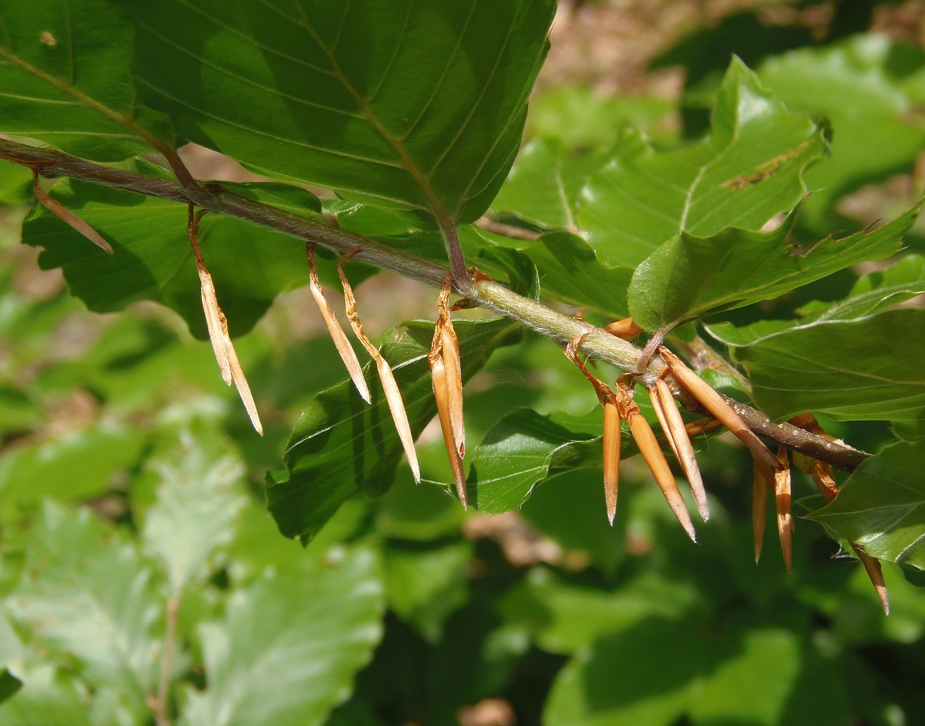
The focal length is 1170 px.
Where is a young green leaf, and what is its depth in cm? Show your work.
Position in the image: (89, 599)
Edge pixels: (42, 510), (143, 701)
Apparent size = √((143 − 42)² + (701 − 510)²) = 216 px
True size ≈ 5.0 cm
Distance from the camera = focal length × true size / apparent size = 1170 × 5.0 / 216 = 27.1 cm
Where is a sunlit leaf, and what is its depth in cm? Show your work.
Position in the image: (744, 268)
Edge pixels: (627, 296), (913, 221)
Apparent size = √((913 − 627)² + (296 − 221)²) = 296 px
True size ≈ 3.7 cm
Distance from the camera = focal length × true size / apparent size = 1170 × 3.7 / 296 = 14.6 cm
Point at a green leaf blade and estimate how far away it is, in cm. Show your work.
Position in the image: (167, 255)
Edge pixels: (23, 231), (328, 269)
Apparent size = √((328 − 23)² + (269 − 231)²) = 307 px
True size ≈ 4.7 cm
Distance from the camera = focal length × true size / apparent size = 1170 × 4.7 / 307 = 17.9 cm
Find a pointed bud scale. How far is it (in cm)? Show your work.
Position in the image: (382, 373)
Edge pixels: (339, 261), (419, 481)
Apparent size = √((419 − 339)² + (481 − 261)²) = 234 px
True size ≈ 2.9 cm
Distance from the camera = focal length × true size / apparent size = 1170 × 2.9 / 234 = 14.5 cm
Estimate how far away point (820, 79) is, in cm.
36.9
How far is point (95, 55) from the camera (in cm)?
14.0
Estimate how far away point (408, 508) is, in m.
0.32
